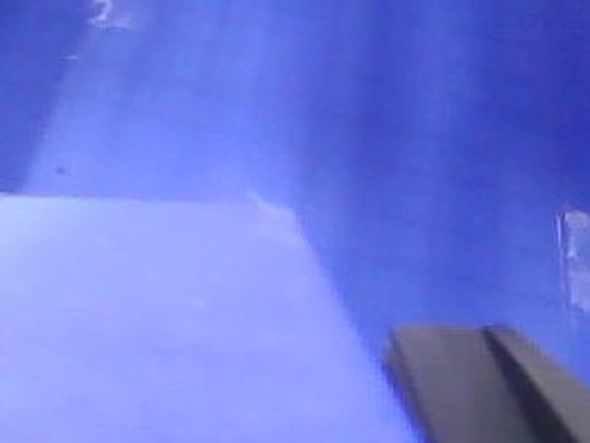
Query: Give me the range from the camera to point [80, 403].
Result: approx. 9 cm
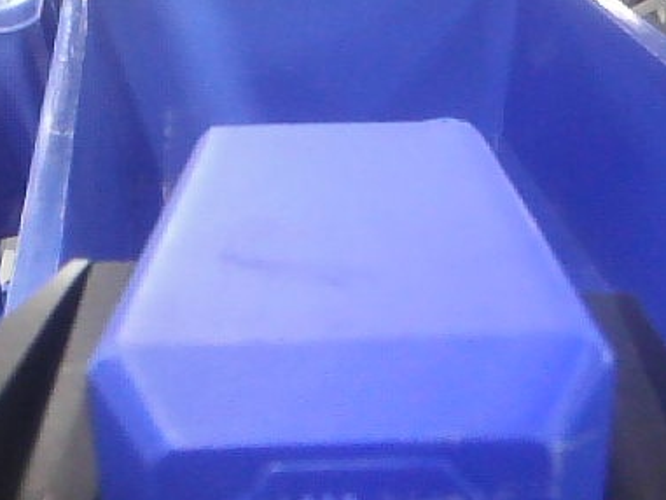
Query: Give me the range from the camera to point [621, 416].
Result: approx. 9 cm
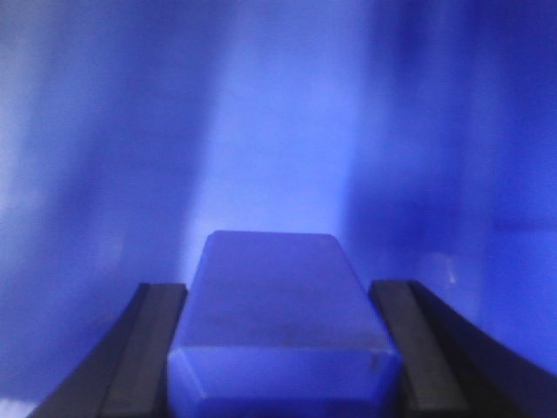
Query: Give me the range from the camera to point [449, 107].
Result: approx. 37 cm
